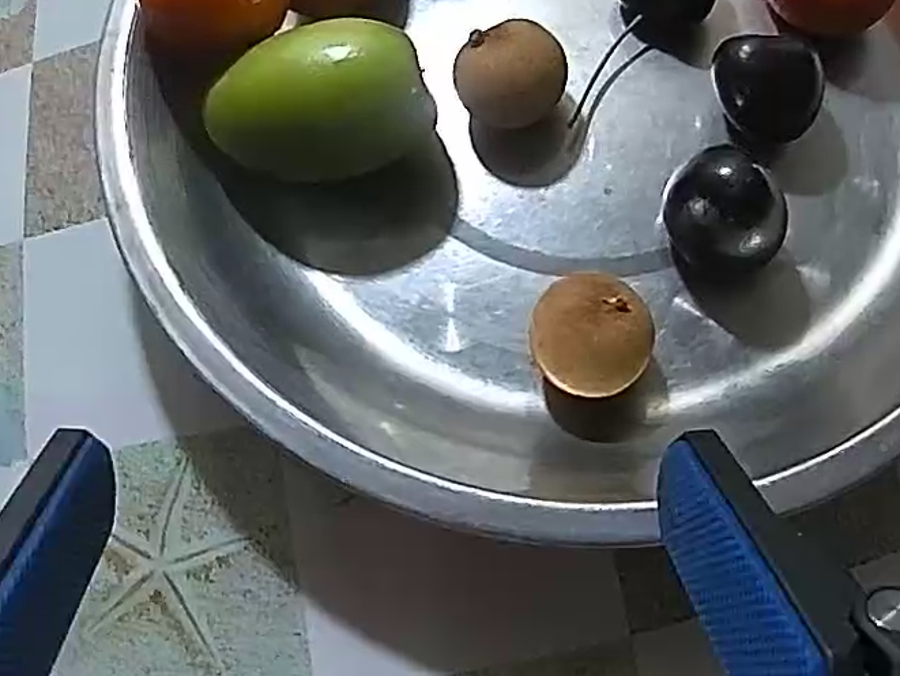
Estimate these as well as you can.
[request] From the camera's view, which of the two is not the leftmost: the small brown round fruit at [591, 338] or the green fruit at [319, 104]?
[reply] The small brown round fruit
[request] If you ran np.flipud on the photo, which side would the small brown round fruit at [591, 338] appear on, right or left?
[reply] Right
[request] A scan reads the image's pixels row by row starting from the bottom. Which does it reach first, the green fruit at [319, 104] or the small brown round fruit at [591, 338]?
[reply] The small brown round fruit
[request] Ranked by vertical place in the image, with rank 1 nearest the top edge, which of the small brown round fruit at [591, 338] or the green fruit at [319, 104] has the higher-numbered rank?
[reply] The small brown round fruit
